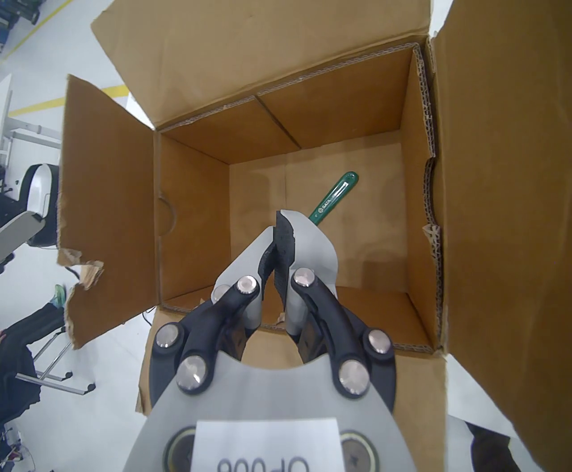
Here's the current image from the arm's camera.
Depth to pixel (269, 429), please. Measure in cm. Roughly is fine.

5 centimeters

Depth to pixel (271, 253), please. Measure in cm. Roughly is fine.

11 centimeters

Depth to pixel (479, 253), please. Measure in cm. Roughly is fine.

11 centimeters

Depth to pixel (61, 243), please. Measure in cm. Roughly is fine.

15 centimeters

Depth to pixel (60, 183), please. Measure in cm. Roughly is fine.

15 centimeters

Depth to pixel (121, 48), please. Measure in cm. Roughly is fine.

21 centimeters

